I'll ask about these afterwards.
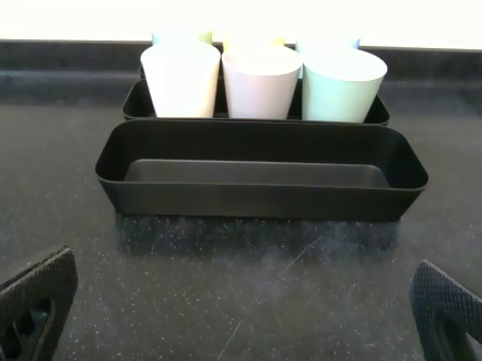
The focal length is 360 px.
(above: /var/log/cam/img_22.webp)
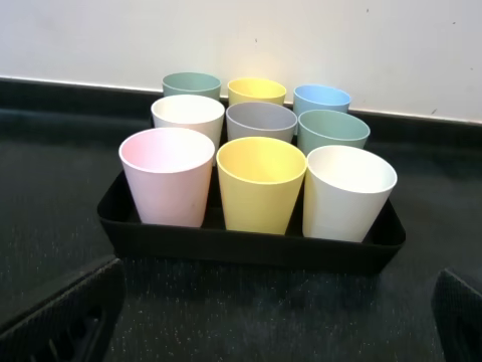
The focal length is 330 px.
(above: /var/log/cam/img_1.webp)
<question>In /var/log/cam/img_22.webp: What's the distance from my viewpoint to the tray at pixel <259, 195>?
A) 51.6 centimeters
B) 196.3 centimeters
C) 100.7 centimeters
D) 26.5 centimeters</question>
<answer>D</answer>
